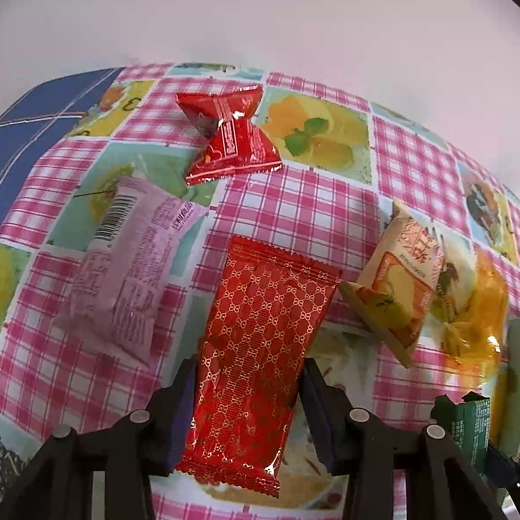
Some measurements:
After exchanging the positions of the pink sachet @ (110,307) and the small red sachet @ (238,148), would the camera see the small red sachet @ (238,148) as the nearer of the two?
yes
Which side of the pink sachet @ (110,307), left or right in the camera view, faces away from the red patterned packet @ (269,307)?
left
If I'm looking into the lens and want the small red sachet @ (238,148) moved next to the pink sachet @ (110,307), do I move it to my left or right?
right
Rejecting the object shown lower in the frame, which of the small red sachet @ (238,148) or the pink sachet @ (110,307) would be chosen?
the small red sachet
